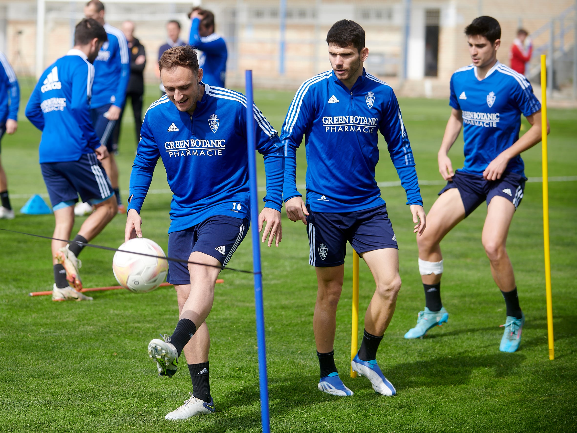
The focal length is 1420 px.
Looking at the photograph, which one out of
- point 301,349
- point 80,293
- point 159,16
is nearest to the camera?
point 301,349

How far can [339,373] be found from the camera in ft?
32.3

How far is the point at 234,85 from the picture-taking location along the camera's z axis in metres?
72.4

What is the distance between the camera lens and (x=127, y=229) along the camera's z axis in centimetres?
803

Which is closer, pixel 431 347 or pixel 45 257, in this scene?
pixel 431 347

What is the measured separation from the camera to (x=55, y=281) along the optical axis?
40.9 ft

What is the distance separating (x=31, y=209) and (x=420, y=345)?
972cm

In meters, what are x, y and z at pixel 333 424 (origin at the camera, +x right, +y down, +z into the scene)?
(0.26, 1.18, 8.10)

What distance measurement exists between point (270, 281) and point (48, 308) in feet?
9.77

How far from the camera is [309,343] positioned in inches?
428

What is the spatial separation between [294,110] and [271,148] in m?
0.60

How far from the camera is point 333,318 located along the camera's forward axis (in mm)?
9180

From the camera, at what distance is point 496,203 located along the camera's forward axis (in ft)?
35.9

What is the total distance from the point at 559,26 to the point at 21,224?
190ft

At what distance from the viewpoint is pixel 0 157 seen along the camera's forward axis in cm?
2841

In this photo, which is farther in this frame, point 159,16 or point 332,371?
point 159,16

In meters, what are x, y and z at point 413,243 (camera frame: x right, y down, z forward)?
(1.59, 0.35, 18.03)

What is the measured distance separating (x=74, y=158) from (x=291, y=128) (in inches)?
183

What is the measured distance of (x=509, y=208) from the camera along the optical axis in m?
10.9

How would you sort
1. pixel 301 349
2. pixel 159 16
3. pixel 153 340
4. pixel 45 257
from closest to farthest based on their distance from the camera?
pixel 153 340, pixel 301 349, pixel 45 257, pixel 159 16

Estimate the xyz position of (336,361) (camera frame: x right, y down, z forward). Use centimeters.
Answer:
(35, 104, 1027)

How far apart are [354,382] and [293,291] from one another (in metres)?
4.19

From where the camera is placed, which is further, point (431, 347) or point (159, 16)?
point (159, 16)
